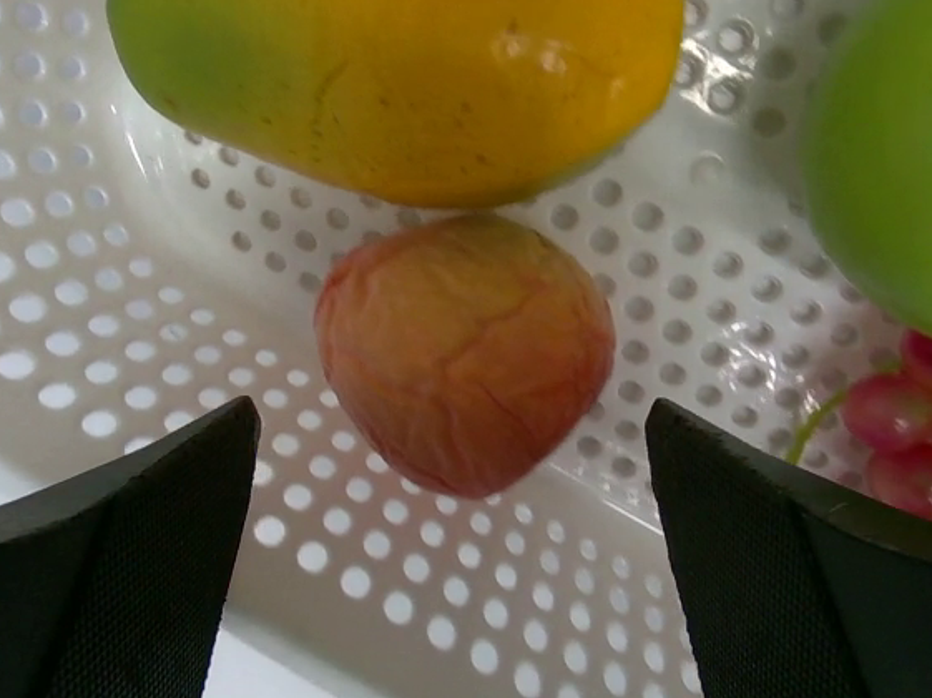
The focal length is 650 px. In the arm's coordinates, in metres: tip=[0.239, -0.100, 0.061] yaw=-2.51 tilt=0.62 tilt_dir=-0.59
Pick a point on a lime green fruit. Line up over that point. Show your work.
Lime green fruit: pixel (901, 162)
Going straight down, the gripper lands at: (485, 391)
Gap right in the image ~ 0.080 m
Gap up in the image ~ 0.063 m
Image right, in the arm's axes = (cos(yaw), sin(yaw)) = (cos(-2.51), sin(-2.51)) = (-0.807, -0.590)
Image up, in the arm's axes = (-sin(yaw), cos(yaw)) = (0.590, -0.807)
Move = gap right * image right + gap up * image up = 0.080 * (-0.807, -0.590) + 0.063 * (0.590, -0.807) = (-0.027, -0.098) m
Target = tip + move = (0.239, -0.100) + (-0.027, -0.098) = (0.212, -0.198) m
Distance to move = sqrt((-0.027)**2 + (-0.098)**2) = 0.102 m
Lined up to begin with (within 0.02 m)? 0.102 >= 0.02, so no
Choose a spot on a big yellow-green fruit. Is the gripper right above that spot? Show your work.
Big yellow-green fruit: pixel (411, 68)
Going straight down, the gripper lands at: (485, 391)
Gap right in the image ~ 0.000 m
Gap up in the image ~ 0.078 m
Image right, in the arm's axes = (cos(yaw), sin(yaw)) = (cos(-2.51), sin(-2.51)) = (-0.807, -0.590)
Image up, in the arm's axes = (-sin(yaw), cos(yaw)) = (0.590, -0.807)
Move = gap right * image right + gap up * image up = 0.000 * (-0.807, -0.590) + 0.078 * (0.590, -0.807) = (0.046, -0.063) m
Target = tip + move = (0.239, -0.100) + (0.046, -0.063) = (0.285, -0.163) m
Distance to move = sqrt(0.046**2 + (-0.063)**2) = 0.078 m
Lined up (within 0.02 m)? 0.078 >= 0.02, so no
